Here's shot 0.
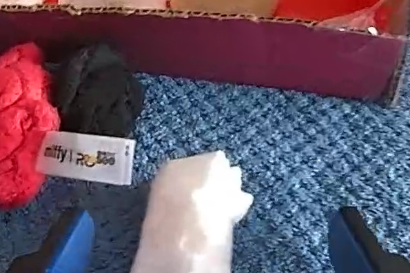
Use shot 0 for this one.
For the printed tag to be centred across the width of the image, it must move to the right.
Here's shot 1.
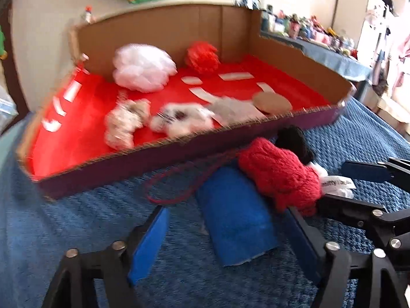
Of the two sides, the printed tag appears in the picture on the right.
